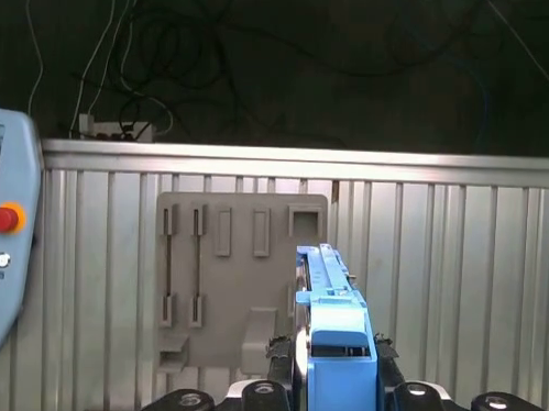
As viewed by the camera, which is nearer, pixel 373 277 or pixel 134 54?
pixel 373 277

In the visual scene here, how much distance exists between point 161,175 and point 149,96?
0.938m

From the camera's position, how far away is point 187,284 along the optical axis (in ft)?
1.783

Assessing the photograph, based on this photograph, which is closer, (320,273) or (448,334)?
(320,273)

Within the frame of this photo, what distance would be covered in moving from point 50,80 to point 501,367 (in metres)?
1.465

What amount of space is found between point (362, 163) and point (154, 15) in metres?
1.114

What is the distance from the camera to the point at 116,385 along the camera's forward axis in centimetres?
56.8

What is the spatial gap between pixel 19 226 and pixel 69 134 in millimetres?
999

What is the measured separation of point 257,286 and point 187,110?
38.27 inches

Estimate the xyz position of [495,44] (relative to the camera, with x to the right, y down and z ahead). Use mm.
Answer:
(698, -509, 1313)

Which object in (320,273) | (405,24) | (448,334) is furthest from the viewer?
(405,24)

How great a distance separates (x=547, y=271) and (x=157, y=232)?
490 mm

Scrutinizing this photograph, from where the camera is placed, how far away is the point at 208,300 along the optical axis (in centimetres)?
54.6

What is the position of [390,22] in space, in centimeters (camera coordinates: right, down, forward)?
(36.2, -57.5, 132.3)

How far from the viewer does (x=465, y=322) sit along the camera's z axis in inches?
21.34

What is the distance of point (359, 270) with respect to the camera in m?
0.543

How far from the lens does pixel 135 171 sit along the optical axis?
54.8 centimetres

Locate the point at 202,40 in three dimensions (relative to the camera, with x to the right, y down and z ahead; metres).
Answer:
(-0.226, -0.524, 1.365)

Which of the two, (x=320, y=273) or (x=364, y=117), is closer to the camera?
(x=320, y=273)

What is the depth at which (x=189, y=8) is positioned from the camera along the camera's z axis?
4.462 feet

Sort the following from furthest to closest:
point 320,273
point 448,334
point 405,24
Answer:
point 405,24
point 448,334
point 320,273

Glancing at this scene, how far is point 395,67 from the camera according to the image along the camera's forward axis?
1337 millimetres

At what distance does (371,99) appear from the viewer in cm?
135.0
